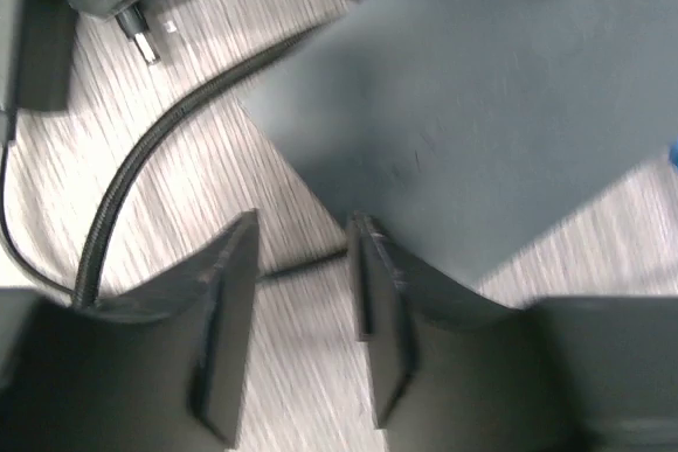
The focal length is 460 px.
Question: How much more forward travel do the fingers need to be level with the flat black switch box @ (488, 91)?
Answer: ~3.7 cm.

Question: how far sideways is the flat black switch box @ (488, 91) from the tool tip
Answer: Right 6.1 cm.

